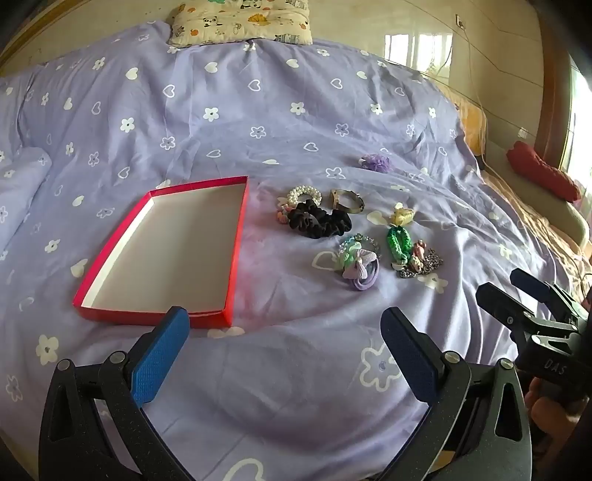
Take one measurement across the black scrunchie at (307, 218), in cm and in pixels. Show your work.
Real size ≈ 8.1 cm
Edge pixels: (290, 211), (346, 231)
Apparent size = sqrt((346 - 290)^2 + (231 - 211)^2) = 59 px
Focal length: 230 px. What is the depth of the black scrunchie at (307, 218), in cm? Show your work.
Distance = focal length * real size / apparent size = 230 * 8.1 / 59 = 31.6 cm
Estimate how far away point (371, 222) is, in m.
0.338
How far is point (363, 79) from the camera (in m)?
0.567
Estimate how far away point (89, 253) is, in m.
0.268
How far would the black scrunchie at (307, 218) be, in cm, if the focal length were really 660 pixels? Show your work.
Distance = focal length * real size / apparent size = 660 * 8.1 / 59 = 90.6 cm
